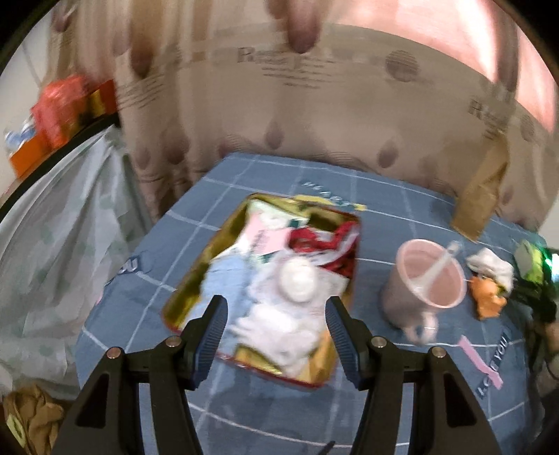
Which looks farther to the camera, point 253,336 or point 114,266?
point 114,266

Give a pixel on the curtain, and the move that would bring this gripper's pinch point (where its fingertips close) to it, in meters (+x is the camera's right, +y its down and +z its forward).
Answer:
[314,105], offset (0.088, -0.339, 0.275)

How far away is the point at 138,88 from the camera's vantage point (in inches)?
13.79

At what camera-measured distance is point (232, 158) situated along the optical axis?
52.1cm

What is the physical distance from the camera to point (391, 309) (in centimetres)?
21.6

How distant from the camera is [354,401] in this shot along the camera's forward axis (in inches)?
6.49

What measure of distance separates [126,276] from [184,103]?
16.35 inches

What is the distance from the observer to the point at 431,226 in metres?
0.349

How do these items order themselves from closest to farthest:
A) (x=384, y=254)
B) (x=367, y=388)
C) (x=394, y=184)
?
(x=367, y=388)
(x=384, y=254)
(x=394, y=184)

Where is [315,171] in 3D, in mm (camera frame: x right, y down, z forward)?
(92, -161, 473)

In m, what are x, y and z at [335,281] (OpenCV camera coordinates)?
(0.073, 0.049, 0.250)

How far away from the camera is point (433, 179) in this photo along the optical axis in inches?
17.03

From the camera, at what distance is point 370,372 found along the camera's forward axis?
6.0 centimetres

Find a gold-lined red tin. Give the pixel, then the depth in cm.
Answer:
(195, 276), 23.4 cm

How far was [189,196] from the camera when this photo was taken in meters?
0.393

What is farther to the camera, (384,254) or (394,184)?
(394,184)

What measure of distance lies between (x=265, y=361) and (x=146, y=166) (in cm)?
58.8

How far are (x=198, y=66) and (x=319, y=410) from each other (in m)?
0.646

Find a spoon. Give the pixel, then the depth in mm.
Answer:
[425,284], 217 mm

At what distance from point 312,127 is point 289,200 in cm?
24.7

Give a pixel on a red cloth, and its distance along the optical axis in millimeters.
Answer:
(324,245), 274 millimeters

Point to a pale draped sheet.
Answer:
[52,245]
